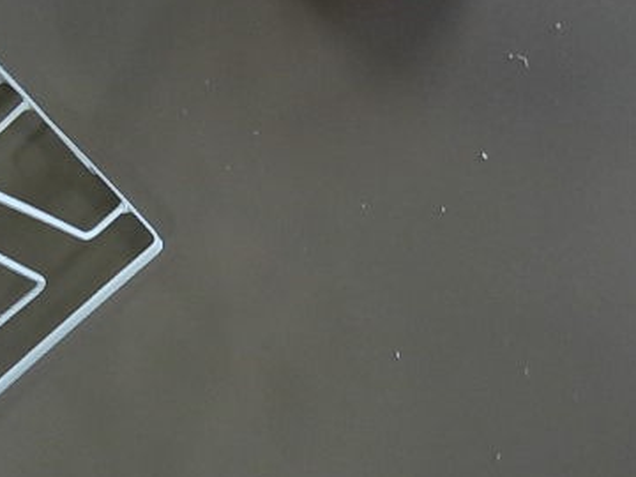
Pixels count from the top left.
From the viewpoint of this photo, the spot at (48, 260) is 40.8 centimeters away.
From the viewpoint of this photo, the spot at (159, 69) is 43.1 centimeters away.
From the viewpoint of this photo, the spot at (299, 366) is 39.9 centimeters away.
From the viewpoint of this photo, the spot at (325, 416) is 39.4 centimeters away.
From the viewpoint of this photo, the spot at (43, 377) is 39.5 centimeters away.
